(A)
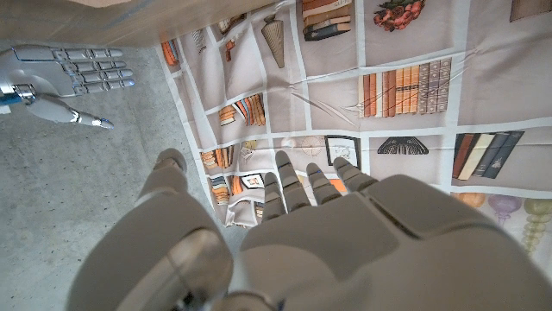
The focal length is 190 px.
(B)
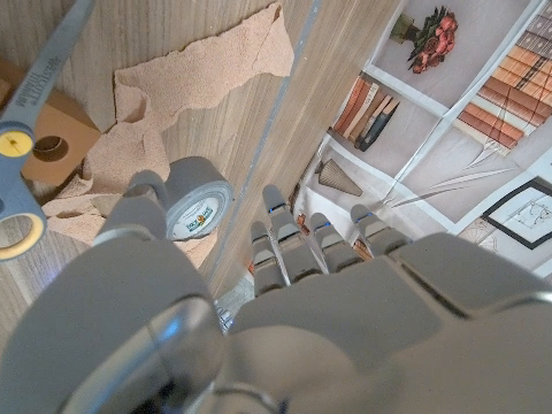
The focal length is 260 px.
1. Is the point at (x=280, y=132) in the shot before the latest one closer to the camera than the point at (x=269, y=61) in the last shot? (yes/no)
No.
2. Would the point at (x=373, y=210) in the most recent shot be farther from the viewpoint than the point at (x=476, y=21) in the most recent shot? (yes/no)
Yes.
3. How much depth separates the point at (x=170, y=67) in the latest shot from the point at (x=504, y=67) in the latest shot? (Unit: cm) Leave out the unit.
18.8
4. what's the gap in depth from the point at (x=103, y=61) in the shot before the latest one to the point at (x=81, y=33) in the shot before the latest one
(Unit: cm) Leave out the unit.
17.4
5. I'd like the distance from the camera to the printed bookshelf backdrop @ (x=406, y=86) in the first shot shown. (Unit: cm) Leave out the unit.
46.3
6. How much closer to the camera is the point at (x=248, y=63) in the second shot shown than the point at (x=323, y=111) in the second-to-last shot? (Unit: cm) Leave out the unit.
28.4
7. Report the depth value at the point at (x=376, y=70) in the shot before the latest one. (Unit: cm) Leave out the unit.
48.3
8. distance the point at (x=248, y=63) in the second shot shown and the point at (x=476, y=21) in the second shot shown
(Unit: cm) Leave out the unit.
40.4
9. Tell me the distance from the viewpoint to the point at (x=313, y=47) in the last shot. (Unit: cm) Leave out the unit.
38.7
